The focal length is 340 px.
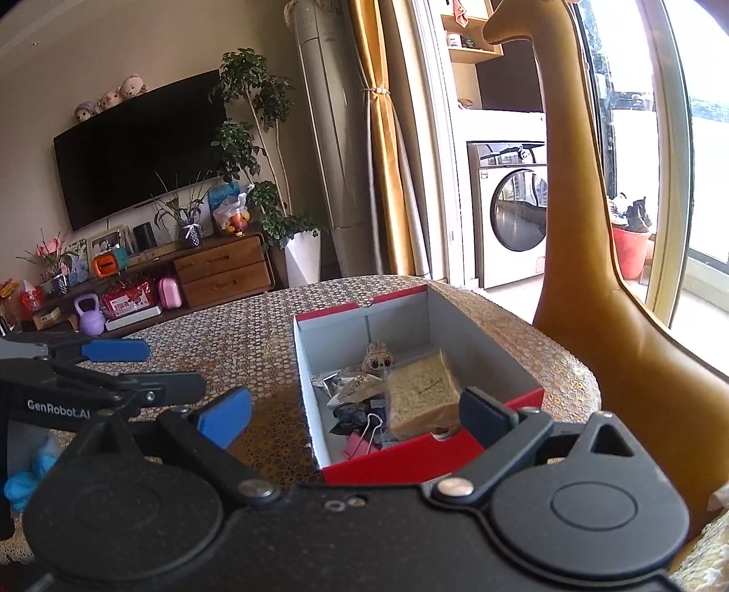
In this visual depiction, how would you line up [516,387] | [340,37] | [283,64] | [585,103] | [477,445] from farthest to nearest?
[283,64], [340,37], [585,103], [516,387], [477,445]

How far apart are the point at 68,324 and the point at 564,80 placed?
2468 mm

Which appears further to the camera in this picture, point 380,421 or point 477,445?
point 380,421

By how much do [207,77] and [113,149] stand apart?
705mm

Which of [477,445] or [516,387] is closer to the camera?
[477,445]

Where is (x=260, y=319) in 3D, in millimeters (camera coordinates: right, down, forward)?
(-214, 20, 726)

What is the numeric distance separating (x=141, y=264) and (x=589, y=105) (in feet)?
6.704

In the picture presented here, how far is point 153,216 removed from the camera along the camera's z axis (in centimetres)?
174.5

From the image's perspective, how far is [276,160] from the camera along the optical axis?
1728 mm

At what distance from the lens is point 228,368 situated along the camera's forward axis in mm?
568

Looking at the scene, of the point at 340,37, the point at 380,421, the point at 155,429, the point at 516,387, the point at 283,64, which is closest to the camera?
the point at 155,429

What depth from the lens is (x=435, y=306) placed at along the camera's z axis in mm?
486

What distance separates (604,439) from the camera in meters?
0.069

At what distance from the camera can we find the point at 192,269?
1658 mm

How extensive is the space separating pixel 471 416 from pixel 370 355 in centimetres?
36.8

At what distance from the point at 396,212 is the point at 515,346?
118.9 cm

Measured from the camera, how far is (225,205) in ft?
5.823

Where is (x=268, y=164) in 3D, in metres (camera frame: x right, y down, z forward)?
(-0.503, -0.819, 1.734)

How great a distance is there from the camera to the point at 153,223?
1.764 metres

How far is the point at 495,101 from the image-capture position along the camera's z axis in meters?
1.889

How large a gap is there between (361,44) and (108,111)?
60.31 inches

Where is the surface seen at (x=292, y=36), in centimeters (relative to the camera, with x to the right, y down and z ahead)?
(-39.4, -164.5, 151.5)

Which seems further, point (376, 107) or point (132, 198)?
point (132, 198)
